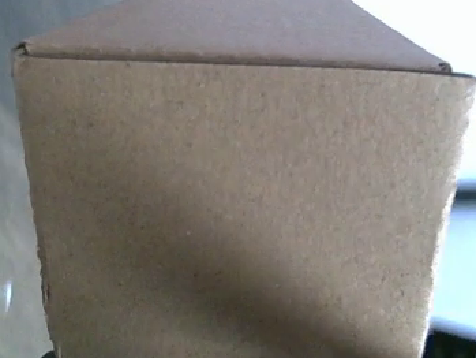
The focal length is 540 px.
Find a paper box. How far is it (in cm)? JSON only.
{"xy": [244, 146], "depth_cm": 6.2}
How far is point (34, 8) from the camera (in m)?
0.288
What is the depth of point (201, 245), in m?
0.068
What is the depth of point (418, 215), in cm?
6.5
